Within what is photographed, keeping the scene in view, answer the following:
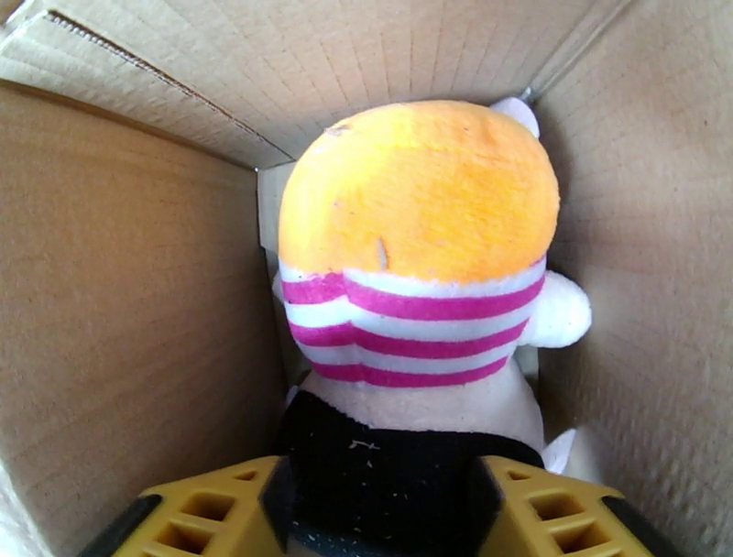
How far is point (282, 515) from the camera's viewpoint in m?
0.080

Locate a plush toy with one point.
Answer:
(416, 256)

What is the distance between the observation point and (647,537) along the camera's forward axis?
0.140ft

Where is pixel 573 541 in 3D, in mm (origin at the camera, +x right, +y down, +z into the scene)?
(40, 54, 56)

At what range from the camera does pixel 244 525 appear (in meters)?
0.057

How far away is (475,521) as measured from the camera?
8.2 centimetres

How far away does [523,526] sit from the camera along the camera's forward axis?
5.6cm

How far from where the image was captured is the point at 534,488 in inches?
2.70

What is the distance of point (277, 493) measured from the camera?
76mm

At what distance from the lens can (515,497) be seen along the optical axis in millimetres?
66
